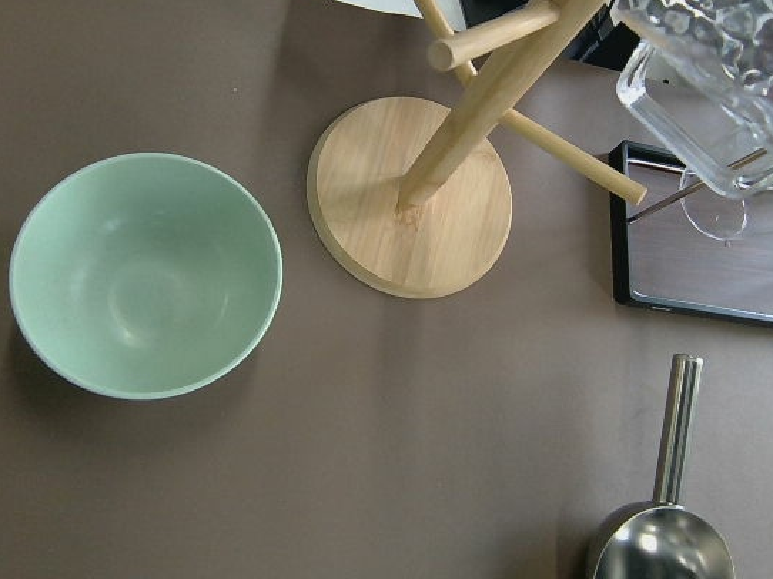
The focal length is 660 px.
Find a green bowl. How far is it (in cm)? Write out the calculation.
Position in the image: (147, 261)
Endpoints: (146, 153), (146, 398)
Apparent size = 398 − 153 = 245 px
Real size ≈ 13.2 cm
Depth = focal length × real size ÷ apparent size = 660 × 13.2 ÷ 245 = 35.6 cm
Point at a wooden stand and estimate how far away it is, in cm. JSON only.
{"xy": [410, 201], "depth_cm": 44.4}
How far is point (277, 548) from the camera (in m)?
0.372
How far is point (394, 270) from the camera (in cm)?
43.5
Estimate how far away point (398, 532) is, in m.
0.393
